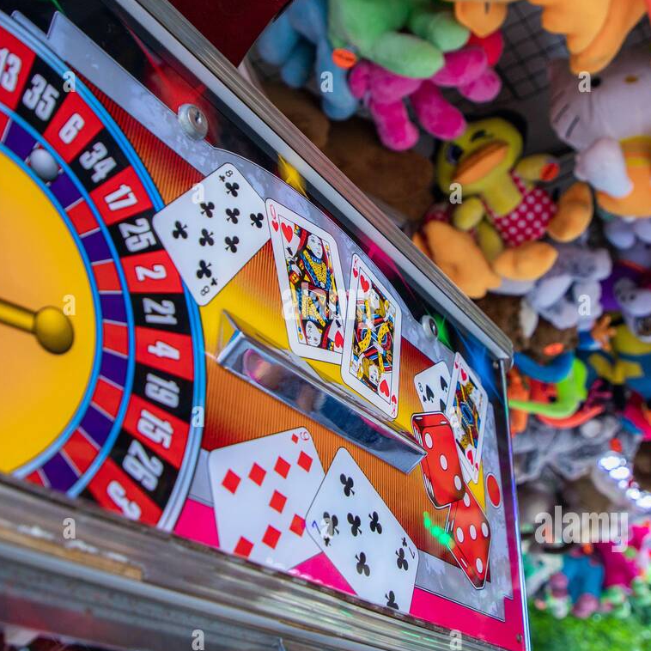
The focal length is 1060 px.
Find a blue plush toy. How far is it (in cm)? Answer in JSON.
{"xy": [309, 47], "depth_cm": 135.0}
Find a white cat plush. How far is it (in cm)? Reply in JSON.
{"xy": [626, 134], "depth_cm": 140.3}
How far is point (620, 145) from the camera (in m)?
1.414
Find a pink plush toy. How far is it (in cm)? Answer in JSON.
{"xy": [428, 94], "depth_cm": 137.0}
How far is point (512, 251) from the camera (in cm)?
152.7
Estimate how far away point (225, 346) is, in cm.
75.6
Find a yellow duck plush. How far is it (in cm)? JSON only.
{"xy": [508, 198], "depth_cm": 151.7}
